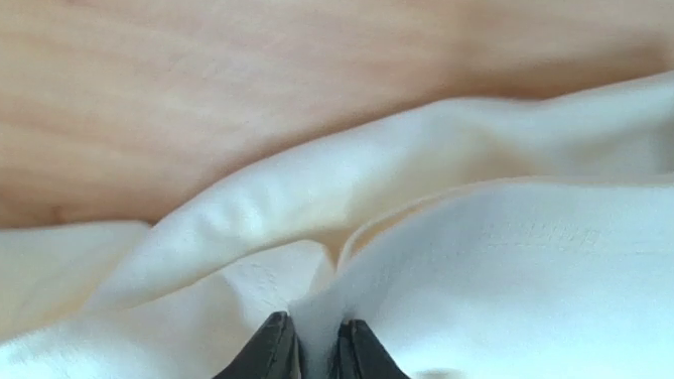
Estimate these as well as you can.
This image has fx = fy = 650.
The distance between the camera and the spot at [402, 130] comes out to 165 mm.
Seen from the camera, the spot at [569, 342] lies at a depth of 167 mm.
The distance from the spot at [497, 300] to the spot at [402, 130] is 48 mm.
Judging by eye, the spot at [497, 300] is 160 mm from the camera.
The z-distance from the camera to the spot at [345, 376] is 120 mm.
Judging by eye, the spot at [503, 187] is 152 mm from the camera.
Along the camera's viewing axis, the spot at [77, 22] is 174 mm out.
